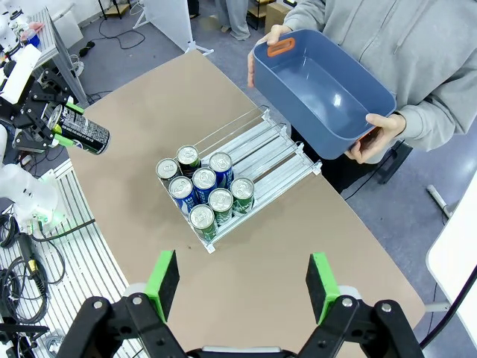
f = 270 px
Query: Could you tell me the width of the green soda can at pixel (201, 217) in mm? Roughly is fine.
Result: 52 millimetres.
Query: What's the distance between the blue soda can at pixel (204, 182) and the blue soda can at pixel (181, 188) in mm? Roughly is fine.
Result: 51 millimetres.
